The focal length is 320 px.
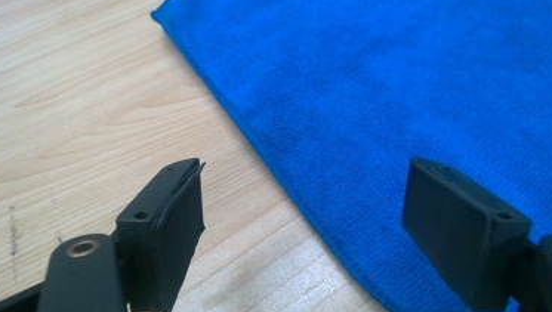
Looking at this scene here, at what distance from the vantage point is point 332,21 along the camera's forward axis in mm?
220

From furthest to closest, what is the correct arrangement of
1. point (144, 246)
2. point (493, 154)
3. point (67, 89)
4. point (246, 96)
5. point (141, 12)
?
point (141, 12) → point (67, 89) → point (246, 96) → point (493, 154) → point (144, 246)

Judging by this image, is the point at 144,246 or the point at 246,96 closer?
the point at 144,246

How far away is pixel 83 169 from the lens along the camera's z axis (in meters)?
0.171

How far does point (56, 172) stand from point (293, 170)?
12.9 cm

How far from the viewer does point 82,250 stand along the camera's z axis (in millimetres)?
66

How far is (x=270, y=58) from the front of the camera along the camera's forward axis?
20.6 centimetres

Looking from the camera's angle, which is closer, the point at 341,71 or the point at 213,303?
the point at 213,303

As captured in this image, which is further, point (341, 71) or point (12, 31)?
point (12, 31)

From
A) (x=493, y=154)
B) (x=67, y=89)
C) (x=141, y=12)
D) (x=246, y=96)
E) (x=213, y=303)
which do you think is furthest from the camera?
(x=141, y=12)

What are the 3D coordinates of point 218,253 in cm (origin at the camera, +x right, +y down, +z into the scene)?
(-2.5, 4.2, 13.8)

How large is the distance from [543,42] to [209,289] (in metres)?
0.231

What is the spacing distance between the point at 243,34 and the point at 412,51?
4.32 inches

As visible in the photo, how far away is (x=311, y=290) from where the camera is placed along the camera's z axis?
0.416 feet

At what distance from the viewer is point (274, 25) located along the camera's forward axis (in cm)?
22.4

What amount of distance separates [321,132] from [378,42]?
8.1cm

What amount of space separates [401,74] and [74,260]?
18.1 centimetres

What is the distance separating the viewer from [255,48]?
21.3 cm

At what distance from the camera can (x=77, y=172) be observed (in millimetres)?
170

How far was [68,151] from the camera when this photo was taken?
0.179 meters

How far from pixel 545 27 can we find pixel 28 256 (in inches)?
12.29

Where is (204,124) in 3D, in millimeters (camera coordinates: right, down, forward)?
(-40, -18, 182)

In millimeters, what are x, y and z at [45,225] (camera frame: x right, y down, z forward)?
(-113, 34, 154)
